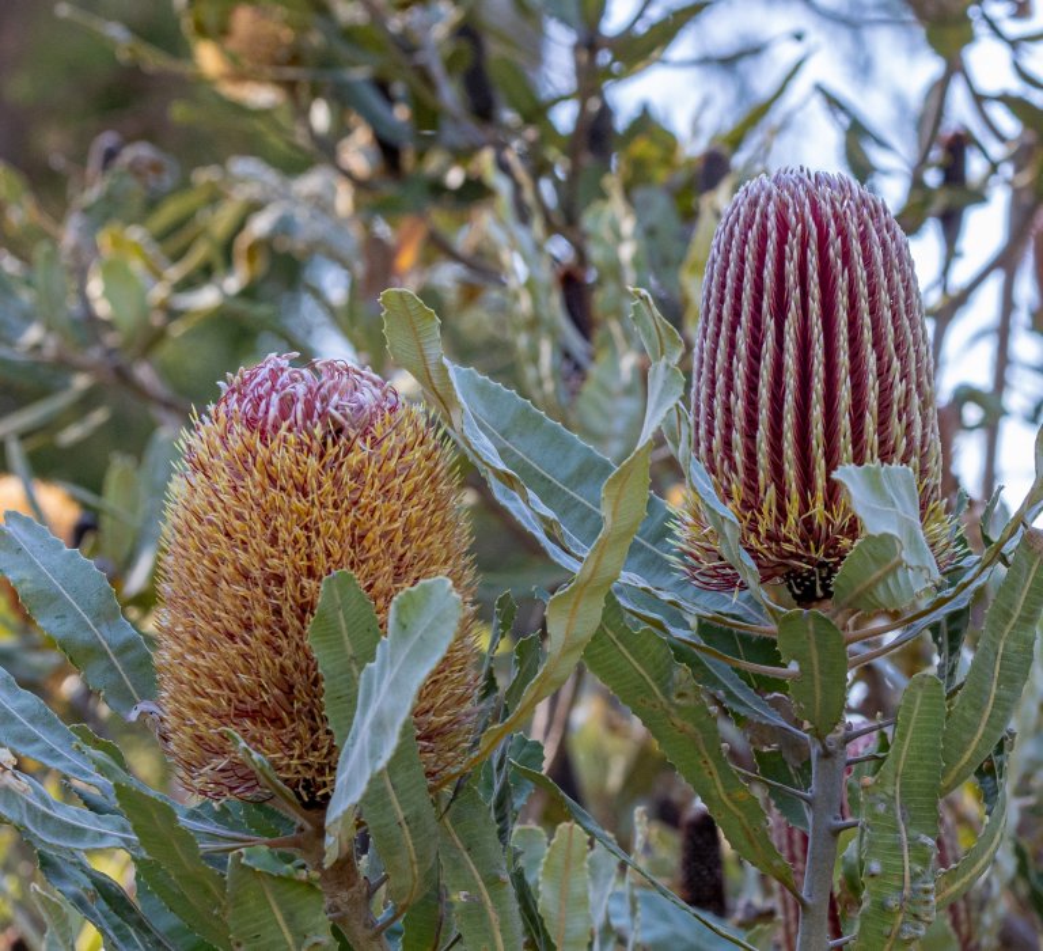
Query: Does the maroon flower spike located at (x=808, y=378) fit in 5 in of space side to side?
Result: yes
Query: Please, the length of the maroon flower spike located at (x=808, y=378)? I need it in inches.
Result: 4.6 in
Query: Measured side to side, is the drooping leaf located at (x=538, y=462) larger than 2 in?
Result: no
